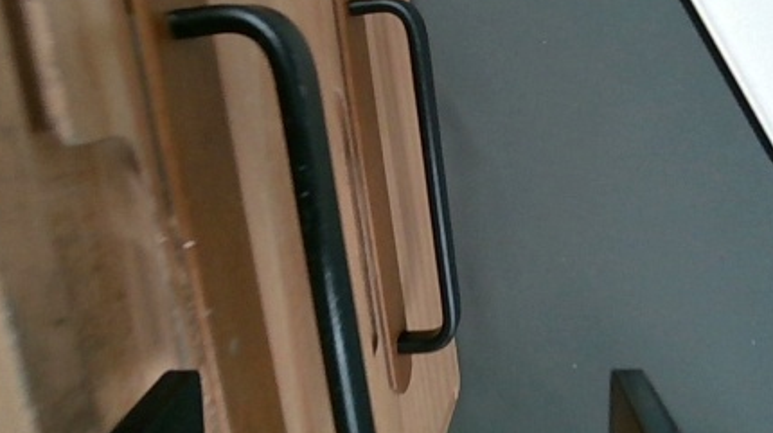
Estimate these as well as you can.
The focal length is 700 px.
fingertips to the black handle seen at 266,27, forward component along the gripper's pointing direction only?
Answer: 0.6 in
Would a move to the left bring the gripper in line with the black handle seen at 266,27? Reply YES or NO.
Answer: YES
